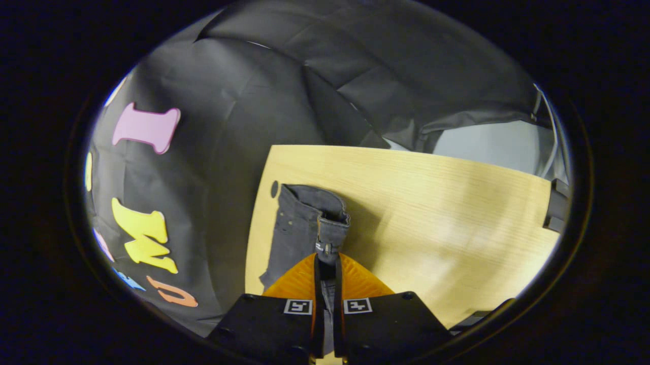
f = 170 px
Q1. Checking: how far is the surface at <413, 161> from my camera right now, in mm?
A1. About 182 mm

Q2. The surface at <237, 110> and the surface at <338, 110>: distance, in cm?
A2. About 44.2 cm

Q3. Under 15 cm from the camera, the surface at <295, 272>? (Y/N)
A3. Y

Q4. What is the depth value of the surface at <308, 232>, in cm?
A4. About 27.3 cm

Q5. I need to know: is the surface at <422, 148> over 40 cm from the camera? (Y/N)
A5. Y

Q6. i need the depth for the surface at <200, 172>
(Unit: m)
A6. About 0.420 m

